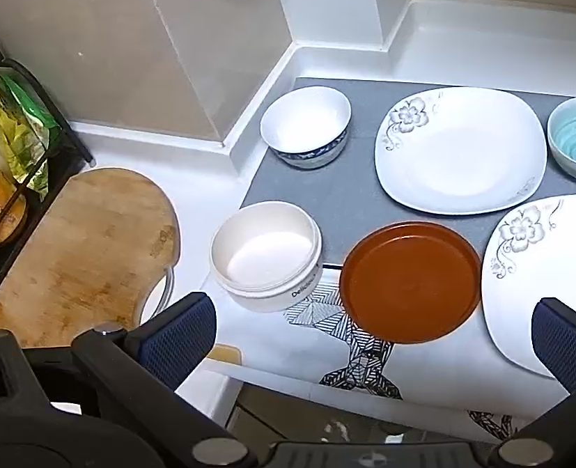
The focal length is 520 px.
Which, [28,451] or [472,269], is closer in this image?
[28,451]

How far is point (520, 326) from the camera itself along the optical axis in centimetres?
46.7

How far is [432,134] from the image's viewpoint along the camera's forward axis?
0.638 meters

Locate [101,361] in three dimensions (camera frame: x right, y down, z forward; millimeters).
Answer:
(-35, 24, 92)

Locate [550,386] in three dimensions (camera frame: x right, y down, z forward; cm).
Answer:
(23.7, 14.9, 42.8)

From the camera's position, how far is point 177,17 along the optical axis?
53.2 centimetres

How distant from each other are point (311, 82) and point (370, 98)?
99 mm

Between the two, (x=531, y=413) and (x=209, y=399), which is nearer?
(x=531, y=413)

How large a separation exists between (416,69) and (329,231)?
12.05 inches

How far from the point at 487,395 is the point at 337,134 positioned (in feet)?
1.121

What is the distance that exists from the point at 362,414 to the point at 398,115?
373 mm

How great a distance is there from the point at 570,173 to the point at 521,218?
8.9cm

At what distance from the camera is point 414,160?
2.040ft

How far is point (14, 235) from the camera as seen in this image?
28.42 inches

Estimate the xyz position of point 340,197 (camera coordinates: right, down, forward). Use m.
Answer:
(0.062, -0.044, 0.625)

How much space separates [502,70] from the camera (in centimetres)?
68.1

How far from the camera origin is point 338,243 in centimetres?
59.1

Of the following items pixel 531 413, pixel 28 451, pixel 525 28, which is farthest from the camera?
pixel 525 28

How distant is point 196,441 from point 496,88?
2.314ft

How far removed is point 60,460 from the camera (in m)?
0.063

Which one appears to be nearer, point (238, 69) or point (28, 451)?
point (28, 451)

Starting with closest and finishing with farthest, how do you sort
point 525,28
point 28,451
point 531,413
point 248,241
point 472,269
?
point 28,451
point 531,413
point 472,269
point 248,241
point 525,28

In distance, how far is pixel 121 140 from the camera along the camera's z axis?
2.468ft
